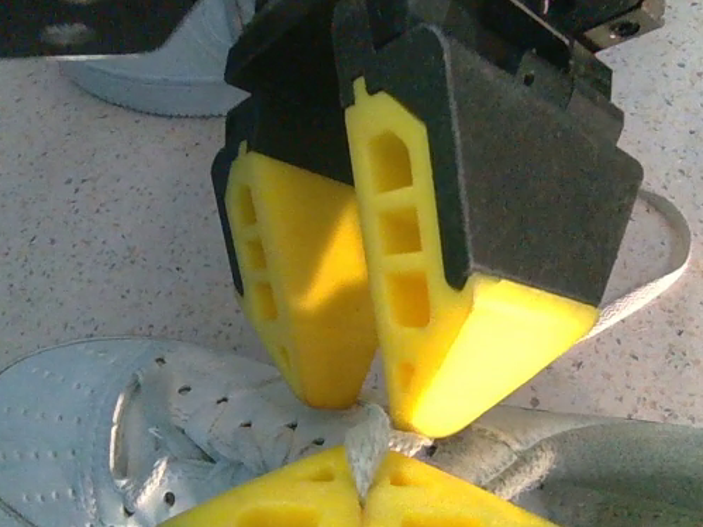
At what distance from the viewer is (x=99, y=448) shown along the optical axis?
0.156m

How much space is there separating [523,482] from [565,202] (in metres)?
0.057

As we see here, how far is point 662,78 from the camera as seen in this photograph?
0.940ft

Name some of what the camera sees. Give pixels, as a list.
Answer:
- pale lace (372, 448)

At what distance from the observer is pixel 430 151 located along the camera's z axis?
8.3 centimetres

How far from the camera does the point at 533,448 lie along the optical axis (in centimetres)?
11.3

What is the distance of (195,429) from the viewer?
0.471 feet

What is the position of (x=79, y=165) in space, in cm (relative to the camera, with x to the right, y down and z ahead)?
(-15.1, -5.4, 30.5)

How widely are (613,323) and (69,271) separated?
0.253m

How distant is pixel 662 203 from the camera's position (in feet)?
0.820

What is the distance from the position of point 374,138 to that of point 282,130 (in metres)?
0.046

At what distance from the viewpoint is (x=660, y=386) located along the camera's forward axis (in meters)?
0.210

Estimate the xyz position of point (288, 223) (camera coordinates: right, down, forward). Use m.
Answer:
(-0.015, -0.009, 0.130)

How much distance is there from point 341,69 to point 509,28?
32mm

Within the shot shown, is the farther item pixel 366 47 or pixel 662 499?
pixel 662 499

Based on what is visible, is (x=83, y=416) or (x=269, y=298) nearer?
(x=269, y=298)

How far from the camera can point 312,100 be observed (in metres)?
0.138

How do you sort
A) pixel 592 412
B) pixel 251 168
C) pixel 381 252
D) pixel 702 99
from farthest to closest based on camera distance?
1. pixel 702 99
2. pixel 592 412
3. pixel 251 168
4. pixel 381 252
